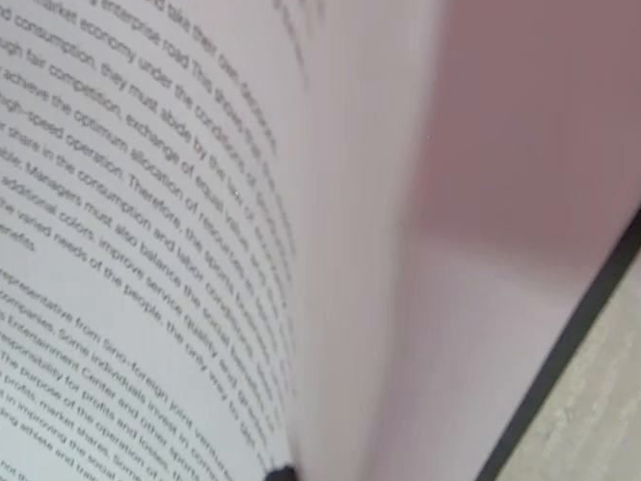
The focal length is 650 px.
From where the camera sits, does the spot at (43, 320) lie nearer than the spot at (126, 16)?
no
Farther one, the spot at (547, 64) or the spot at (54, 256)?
the spot at (54, 256)
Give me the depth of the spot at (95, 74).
132 mm
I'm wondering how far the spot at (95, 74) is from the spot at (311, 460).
97 mm
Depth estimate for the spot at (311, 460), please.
162 mm
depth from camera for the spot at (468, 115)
113 mm
